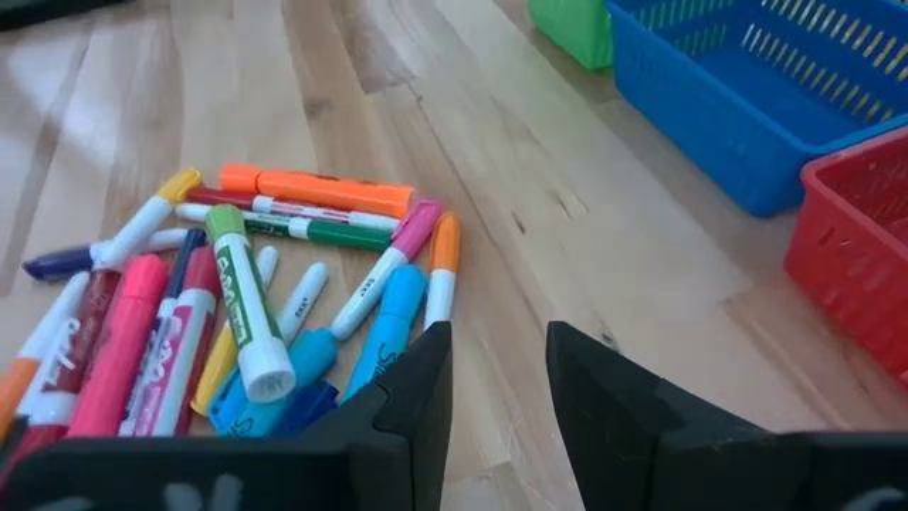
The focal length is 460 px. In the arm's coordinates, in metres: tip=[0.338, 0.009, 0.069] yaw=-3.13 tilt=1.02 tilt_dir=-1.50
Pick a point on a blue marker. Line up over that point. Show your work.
Blue marker: at (405, 290)
Spot straight below the gripper: (504, 442)
Offset right in the picture ≈ -0.040 m
Offset up in the picture ≈ 0.062 m
Picture right, in the arm's axes = (cos(yaw), sin(yaw)) = (cos(-3.13), sin(-3.13)) = (-1.000, -0.012)
Picture up, in the arm's axes = (-sin(yaw), cos(yaw)) = (0.012, -1.000)
Move = offset right × picture right + offset up × picture up = -0.040 × (-1.000, -0.012) + 0.062 × (0.012, -1.000) = (0.041, -0.062) m
New position = tip + move = (0.338, 0.009) + (0.041, -0.062) = (0.379, -0.053) m
Distance to move = √(0.041² + (-0.062)²) = 0.074 m
Lined up before moving (within 0.02 m)? 0.074 ≥ 0.02, so no
